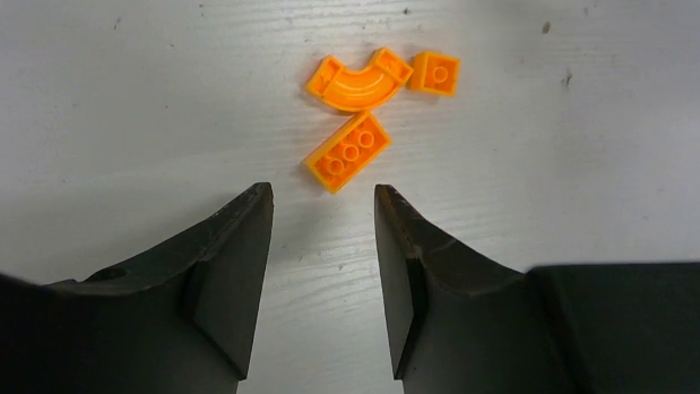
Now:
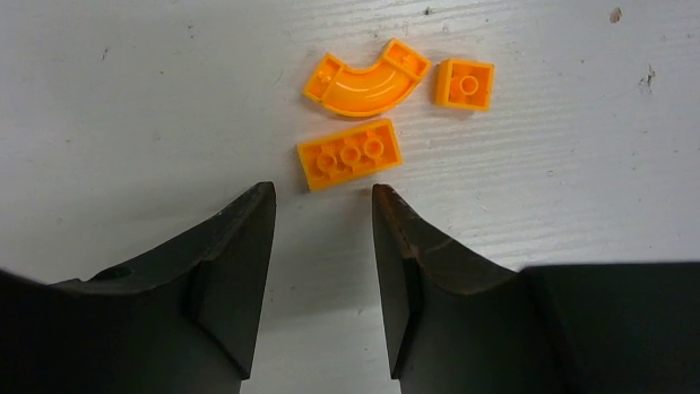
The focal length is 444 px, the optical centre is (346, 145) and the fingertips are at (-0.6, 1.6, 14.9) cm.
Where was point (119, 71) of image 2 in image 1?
[130, 43]
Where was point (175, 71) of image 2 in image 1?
[186, 49]
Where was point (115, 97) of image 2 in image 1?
[126, 69]
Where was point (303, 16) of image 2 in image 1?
[303, 5]
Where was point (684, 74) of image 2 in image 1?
[591, 77]
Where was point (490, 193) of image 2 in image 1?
[450, 166]
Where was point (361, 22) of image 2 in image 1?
[352, 15]
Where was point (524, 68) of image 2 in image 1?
[479, 64]
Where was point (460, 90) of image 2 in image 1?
[433, 78]
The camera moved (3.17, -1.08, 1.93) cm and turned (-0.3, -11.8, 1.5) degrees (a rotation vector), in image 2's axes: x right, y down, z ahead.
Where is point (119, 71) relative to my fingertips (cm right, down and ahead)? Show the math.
In image 1: (130, 43)
Lens distortion: small
Corrected for the turn = (130, 43) rotated by (0.3, 11.8, -1.5) degrees = (232, 52)
Disparity in x = 232 - 119 = 113 px
Pixels from centre = 232 - 346 = -114 px
Depth = (focal length · move right - pixels from centre · move ahead) / disparity = (444 · 3.17 - (-114) · 1.93) / 113 = (1407.48 - (-220.02)) / 113 = 1627.5 / 113 = 14.4 cm
Right of the camera = (x - centre x) · depth / focal length = (119 - 346) · 14.4 / 444 = -7.4 cm
Down from the camera = (y - centre y) · depth / focal length = (71 - 145) · 14.4 / 444 = -2.4 cm
From the fingertips = (right, down, depth) - fingertips = (-7.4, -2.4, 14.4) - (-0.6, 1.6, 14.9) = (-6.8, -4.0, -0.5) cm
Would the fingertips close on that exact spot? no
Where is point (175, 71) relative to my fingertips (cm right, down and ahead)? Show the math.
In image 1: (186, 49)
Lens distortion: small
Corrected for the turn = (186, 49) rotated by (0.3, 11.8, -1.5) degrees = (281, 54)
Disparity in x = 281 - 175 = 106 px
Pixels from centre = 281 - 346 = -65 px
Depth = (focal length · move right - pixels from centre · move ahead) / disparity = (444 · 3.17 - (-65) · 1.93) / 106 = (1407.48 - (-125.45)) / 106 = 1532.93 / 106 = 14.5 cm
Right of the camera = (x - centre x) · depth / focal length = (175 - 346) · 14.5 / 444 = -5.6 cm
Down from the camera = (y - centre y) · depth / focal length = (71 - 145) · 14.5 / 444 = -2.4 cm
From the fingertips = (right, down, depth) - fingertips = (-5.6, -2.4, 14.5) - (-0.6, 1.6, 14.9) = (-5.0, -4.0, -0.4) cm
Would the fingertips close on that exact spot? no
